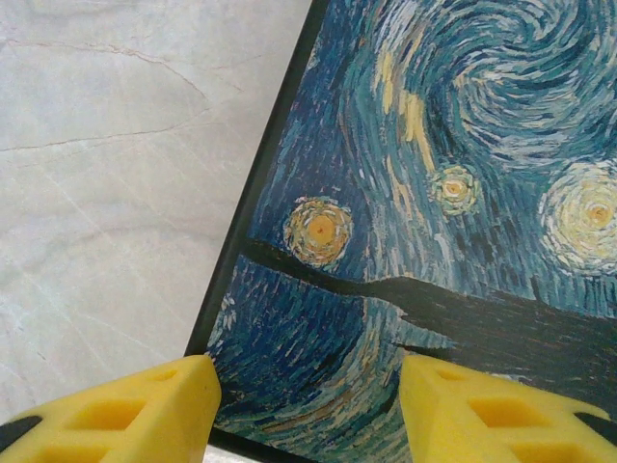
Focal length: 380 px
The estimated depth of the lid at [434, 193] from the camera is 9.9 cm.
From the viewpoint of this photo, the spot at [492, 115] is 9.9 cm away.
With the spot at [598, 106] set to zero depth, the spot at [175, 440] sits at -2.8 cm.
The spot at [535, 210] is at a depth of 9.8 cm.
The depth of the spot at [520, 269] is 9.7 cm.
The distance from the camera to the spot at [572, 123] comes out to 9.8 cm.
